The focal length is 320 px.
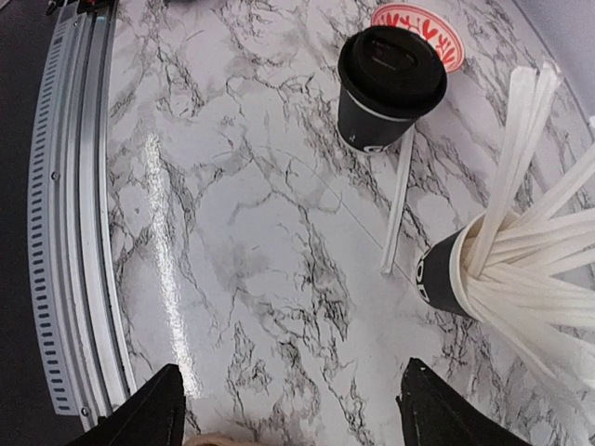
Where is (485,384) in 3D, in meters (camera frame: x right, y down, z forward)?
(0.214, 0.179, 0.275)

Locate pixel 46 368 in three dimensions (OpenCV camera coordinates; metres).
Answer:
(-0.279, 0.169, 0.267)

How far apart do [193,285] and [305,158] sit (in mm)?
168

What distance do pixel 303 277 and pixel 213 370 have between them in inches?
4.90

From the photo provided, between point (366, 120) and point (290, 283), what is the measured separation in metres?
0.160

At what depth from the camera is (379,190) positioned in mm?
317

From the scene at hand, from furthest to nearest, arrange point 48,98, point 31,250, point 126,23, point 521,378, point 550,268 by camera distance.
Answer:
point 126,23
point 48,98
point 31,250
point 521,378
point 550,268

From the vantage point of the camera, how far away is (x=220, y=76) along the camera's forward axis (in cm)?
34.3

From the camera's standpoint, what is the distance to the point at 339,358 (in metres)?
0.281

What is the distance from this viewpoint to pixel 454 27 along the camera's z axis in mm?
378

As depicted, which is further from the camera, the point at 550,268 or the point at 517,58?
the point at 517,58

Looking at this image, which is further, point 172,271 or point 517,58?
point 517,58

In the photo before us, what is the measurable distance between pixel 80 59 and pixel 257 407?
19.68 inches

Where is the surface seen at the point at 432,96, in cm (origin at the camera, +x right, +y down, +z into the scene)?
(10.8, -9.4, 21.4)

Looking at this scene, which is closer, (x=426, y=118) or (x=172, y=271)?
(x=172, y=271)

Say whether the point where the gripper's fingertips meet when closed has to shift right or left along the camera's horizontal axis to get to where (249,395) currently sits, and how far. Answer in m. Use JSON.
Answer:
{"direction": "left", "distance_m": 0.039}

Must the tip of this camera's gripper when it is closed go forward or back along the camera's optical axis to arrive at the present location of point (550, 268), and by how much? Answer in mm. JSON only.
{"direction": "forward", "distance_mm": 75}

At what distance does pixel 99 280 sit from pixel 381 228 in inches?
11.69

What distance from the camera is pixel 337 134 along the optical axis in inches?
12.98

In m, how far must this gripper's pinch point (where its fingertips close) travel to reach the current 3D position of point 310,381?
0.208

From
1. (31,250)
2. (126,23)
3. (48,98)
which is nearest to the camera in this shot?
(31,250)

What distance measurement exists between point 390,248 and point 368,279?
0.038 meters

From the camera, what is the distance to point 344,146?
32.7 cm

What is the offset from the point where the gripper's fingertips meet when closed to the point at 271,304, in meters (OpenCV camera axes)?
(-0.018, 0.025, 0.197)

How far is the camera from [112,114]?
33.1 cm

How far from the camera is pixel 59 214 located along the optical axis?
306 millimetres

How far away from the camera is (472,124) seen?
34.0cm
